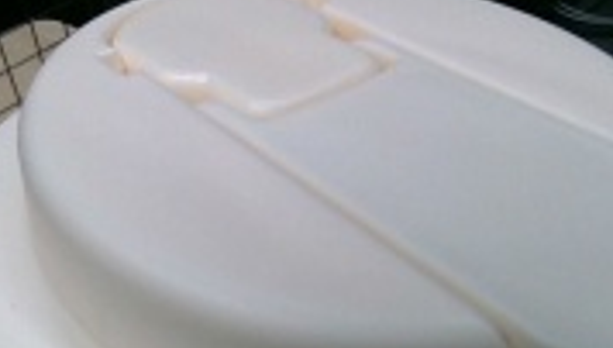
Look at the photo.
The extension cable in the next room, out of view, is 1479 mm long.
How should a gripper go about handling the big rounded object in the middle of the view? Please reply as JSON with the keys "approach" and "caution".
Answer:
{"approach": "Grip it by its outer rim and keep it level", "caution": "Avoid prying at the raised flap-like piece on top"}
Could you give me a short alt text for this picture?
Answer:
Blurry close-up of a smooth, pale, rounded plastic-looking object
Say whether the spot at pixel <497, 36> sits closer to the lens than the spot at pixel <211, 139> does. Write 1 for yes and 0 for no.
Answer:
0
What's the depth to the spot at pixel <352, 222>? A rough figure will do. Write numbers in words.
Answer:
six centimetres
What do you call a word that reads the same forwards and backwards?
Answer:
A palindrome
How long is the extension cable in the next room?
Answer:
1479 mm
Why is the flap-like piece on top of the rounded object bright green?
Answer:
It isn't green; it's whitish, like the rest.
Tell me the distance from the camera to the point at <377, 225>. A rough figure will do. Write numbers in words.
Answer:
six centimetres
